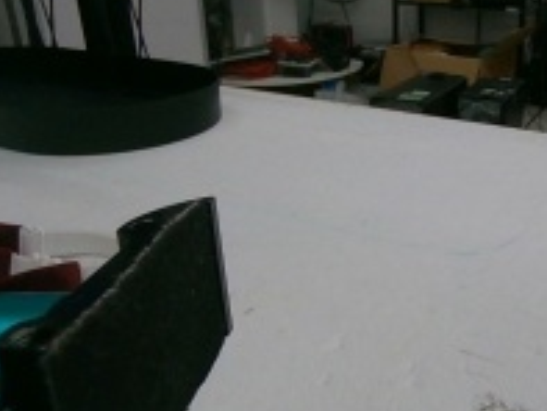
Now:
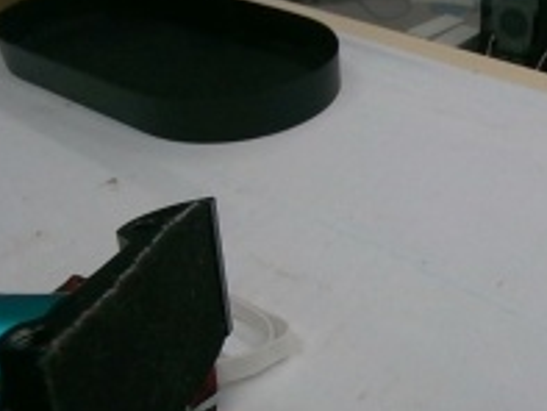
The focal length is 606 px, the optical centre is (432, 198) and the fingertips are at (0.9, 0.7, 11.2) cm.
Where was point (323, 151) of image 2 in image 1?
[202, 155]
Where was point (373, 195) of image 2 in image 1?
[249, 179]
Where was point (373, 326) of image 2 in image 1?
[243, 253]
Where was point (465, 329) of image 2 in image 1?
[330, 249]
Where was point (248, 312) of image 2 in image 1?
[110, 241]
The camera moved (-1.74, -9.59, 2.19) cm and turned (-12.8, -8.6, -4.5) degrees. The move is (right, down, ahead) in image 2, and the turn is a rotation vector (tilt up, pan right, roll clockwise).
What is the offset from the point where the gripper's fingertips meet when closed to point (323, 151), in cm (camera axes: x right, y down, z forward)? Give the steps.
In image 1: (202, 155)
Lens distortion: small
With the camera's turn undone = (202, 155) rotated by (12.8, 8.6, 4.5) degrees = (303, 5)
Disparity in y = 5 − 151 = -146 px
Pixels from centre = 5 − 198 = -193 px
Depth = (focal length × move down − pixels from centre × move ahead) ÷ disparity = (606 × (-9.59) − (-193) × 2.19) ÷ (-146) = (-5811.54 − (-422.67)) ÷ (-146) = -5388.87 ÷ (-146) = 36.9 cm
Right of the camera = (x − centre x) × depth ÷ focal length = (323 − 432) × 36.9 ÷ 606 = -6.6 cm
Down from the camera = (y − centre y) × depth ÷ focal length = (151 − 198) × 36.9 ÷ 606 = -2.9 cm
Offset = (right, down, depth) − fingertips = (-6.6, -2.9, 36.9) − (0.9, 0.7, 11.2) = (-7.5, -3.6, 25.7) cm
Between the fingers? no
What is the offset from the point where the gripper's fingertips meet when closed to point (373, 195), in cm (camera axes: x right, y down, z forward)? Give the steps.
In image 1: (249, 179)
Lens distortion: small
With the camera's turn undone = (249, 179) rotated by (12.8, 8.6, 4.5) degrees = (348, 32)
Disparity in y = 32 − 195 = -163 px
Pixels from centre = 32 − 198 = -166 px
Depth = (focal length × move down − pixels from centre × move ahead) ÷ disparity = (606 × (-9.59) − (-166) × 2.19) ÷ (-163) = (-5811.54 − (-363.54)) ÷ (-163) = -5448 ÷ (-163) = 33.4 cm
Right of the camera = (x − centre x) × depth ÷ focal length = (373 − 432) × 33.4 ÷ 606 = -3.3 cm
Down from the camera = (y − centre y) × depth ÷ focal length = (195 − 198) × 33.4 ÷ 606 = -0.2 cm
Offset = (right, down, depth) − fingertips = (-3.3, -0.2, 33.4) − (0.9, 0.7, 11.2) = (-4.2, -0.9, 22.2) cm
Between the fingers? no
